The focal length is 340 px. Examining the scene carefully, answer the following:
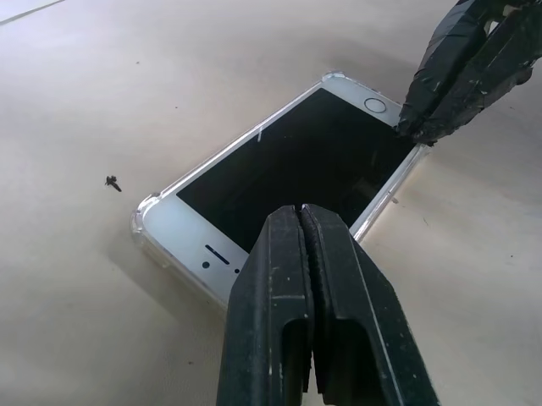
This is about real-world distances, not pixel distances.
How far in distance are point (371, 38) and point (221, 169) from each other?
5.36 inches

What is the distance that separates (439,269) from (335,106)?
83mm

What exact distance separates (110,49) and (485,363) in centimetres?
20.0

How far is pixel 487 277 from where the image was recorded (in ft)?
0.360

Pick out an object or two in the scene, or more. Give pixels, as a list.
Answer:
- clear plastic phone case (140,226)
- white smartphone (295,161)

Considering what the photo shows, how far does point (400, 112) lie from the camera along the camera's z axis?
0.501ft

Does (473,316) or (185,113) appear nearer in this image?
(473,316)

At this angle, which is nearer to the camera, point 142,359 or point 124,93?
point 142,359

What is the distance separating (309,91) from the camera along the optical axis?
0.518 feet

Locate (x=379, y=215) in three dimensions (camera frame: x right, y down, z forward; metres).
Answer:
(0.040, 0.004, 0.123)

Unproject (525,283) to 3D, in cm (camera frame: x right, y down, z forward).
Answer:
(8.4, 2.7, 10.9)

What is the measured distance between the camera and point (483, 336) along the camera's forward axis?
3.81 inches

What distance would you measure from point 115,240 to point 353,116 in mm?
109

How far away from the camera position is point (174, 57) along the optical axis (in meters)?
0.166

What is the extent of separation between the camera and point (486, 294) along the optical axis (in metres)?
0.106

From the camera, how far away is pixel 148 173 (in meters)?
0.122

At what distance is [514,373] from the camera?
0.299 ft

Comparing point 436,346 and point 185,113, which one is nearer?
point 436,346
